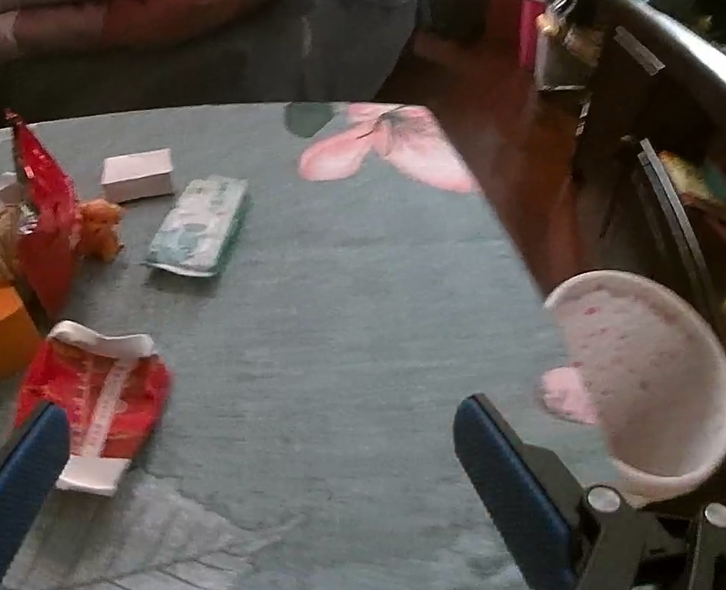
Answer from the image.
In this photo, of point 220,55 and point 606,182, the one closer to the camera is point 220,55.
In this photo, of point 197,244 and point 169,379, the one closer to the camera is point 169,379.
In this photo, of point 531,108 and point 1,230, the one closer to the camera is point 1,230.
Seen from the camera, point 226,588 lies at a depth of six inches.
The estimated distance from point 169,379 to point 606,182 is forty-five inches.
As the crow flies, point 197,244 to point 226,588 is seven inches.
